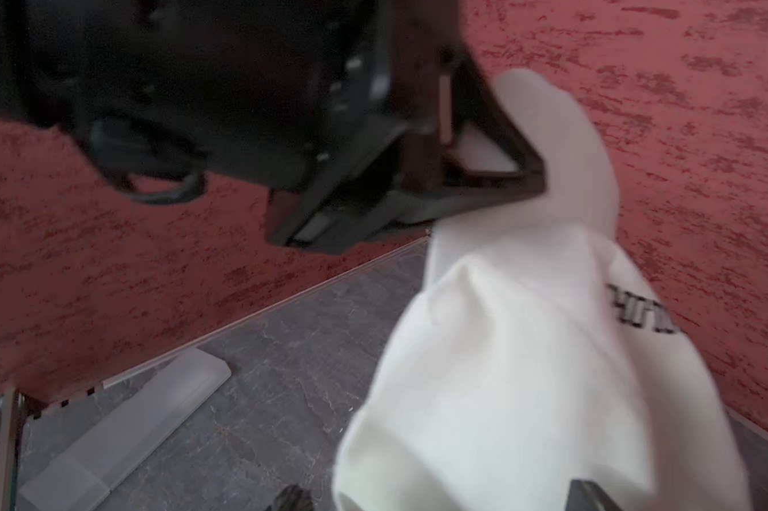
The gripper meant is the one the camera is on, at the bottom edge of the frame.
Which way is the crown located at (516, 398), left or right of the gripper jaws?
The crown located at (516, 398)? right.
